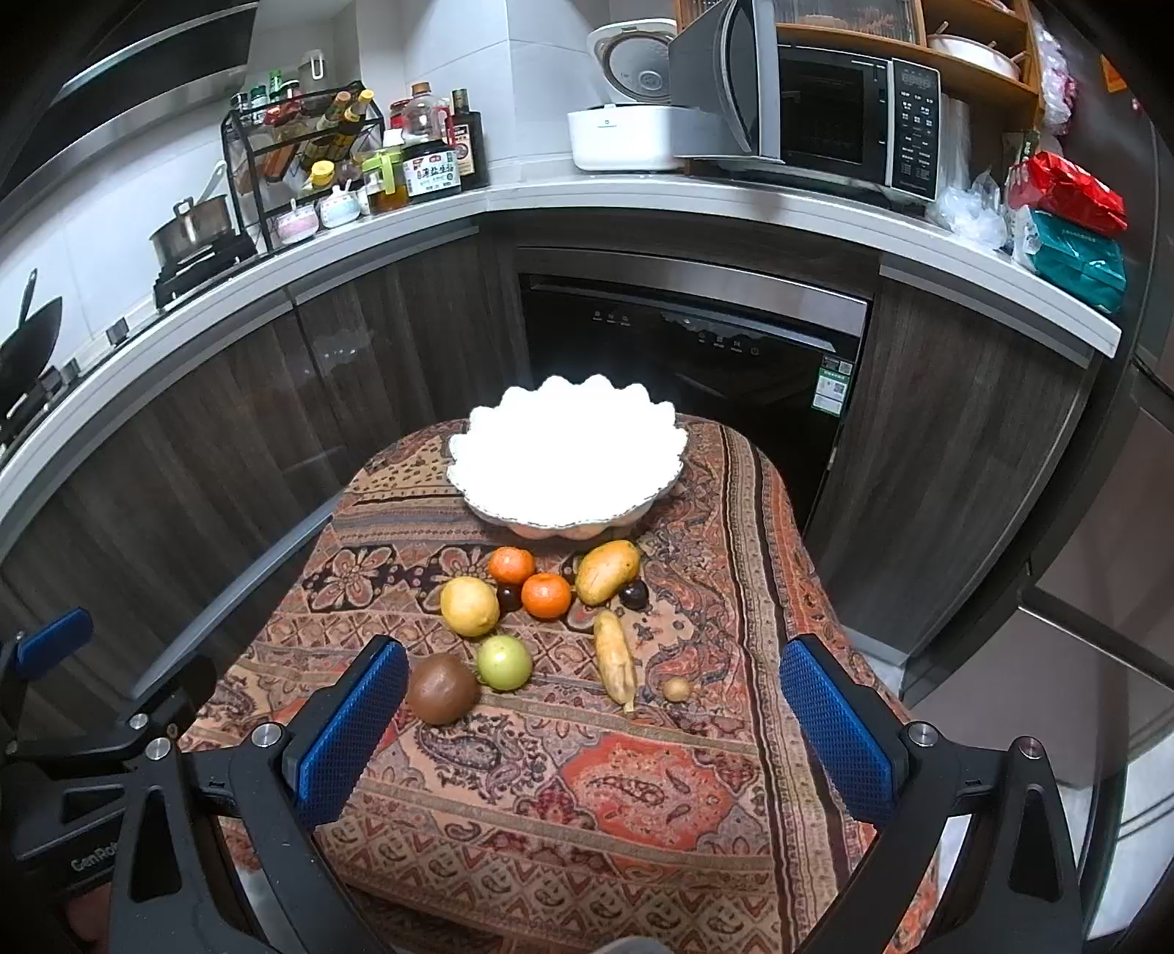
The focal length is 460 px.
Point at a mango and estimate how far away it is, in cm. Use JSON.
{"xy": [604, 571], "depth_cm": 43.4}
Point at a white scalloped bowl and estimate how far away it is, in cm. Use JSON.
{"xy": [569, 461], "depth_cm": 59.4}
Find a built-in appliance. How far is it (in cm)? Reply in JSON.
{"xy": [698, 352], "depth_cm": 65.3}
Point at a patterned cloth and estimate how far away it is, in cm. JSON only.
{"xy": [646, 792], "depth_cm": 30.1}
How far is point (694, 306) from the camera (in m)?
0.61
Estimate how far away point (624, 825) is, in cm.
28.0
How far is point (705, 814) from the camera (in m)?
0.28
